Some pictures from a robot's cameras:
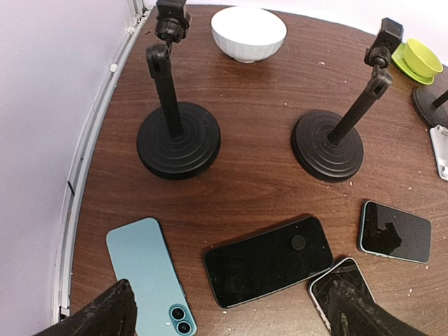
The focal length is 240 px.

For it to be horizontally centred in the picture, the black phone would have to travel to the left.
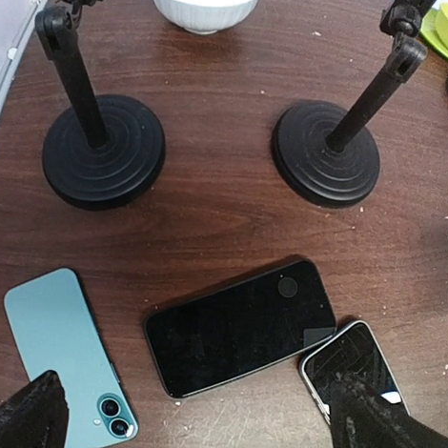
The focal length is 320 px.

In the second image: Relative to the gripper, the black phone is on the right.
